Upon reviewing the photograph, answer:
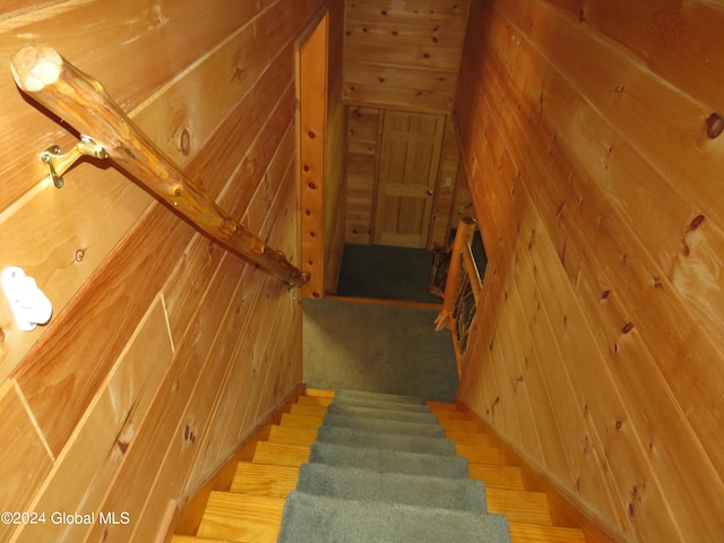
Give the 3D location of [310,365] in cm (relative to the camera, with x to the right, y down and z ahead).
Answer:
(-48, 88, 440)

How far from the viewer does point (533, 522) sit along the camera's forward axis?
174cm

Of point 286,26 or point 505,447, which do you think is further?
point 505,447

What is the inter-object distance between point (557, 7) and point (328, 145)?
2585 millimetres

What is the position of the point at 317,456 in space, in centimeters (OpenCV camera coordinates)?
(-21, 85, 217)

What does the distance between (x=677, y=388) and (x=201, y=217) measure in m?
1.06

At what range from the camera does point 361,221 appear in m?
7.07

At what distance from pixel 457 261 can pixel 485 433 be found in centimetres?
204

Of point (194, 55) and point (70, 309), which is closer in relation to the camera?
point (70, 309)

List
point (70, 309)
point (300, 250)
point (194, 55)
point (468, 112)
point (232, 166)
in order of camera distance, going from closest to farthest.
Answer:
point (70, 309) → point (194, 55) → point (232, 166) → point (300, 250) → point (468, 112)

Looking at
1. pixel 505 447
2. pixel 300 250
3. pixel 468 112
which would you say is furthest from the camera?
pixel 468 112

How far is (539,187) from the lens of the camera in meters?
1.97

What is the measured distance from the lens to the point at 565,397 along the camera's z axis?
1570mm

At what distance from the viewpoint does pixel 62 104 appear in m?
0.56

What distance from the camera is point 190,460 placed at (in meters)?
1.37

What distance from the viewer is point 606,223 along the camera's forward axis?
4.39 feet

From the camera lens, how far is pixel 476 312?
3197 millimetres

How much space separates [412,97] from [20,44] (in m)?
4.77

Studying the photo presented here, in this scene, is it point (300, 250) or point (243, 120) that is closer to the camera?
point (243, 120)

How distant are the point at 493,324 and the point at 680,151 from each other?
1.75m

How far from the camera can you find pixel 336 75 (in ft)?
14.5

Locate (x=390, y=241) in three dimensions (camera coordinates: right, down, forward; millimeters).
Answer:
(440, -458, 7215)

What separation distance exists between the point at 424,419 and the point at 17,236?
298cm
